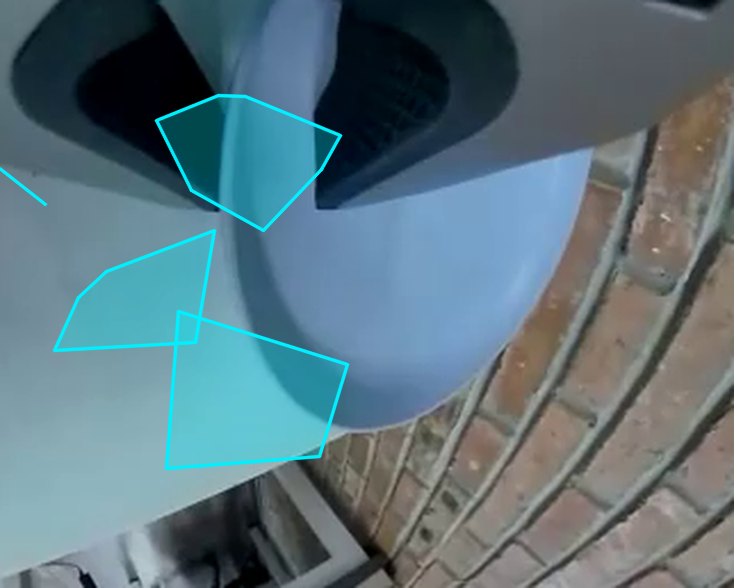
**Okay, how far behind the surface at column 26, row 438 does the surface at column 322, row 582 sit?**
44.9 cm

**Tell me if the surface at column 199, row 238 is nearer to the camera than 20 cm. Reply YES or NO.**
YES

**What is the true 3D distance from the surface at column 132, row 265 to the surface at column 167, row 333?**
3.2 cm

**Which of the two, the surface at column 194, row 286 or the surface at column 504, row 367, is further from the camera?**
The surface at column 504, row 367

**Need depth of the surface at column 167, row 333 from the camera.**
12.2 cm

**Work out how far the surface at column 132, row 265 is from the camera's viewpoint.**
10.4 cm

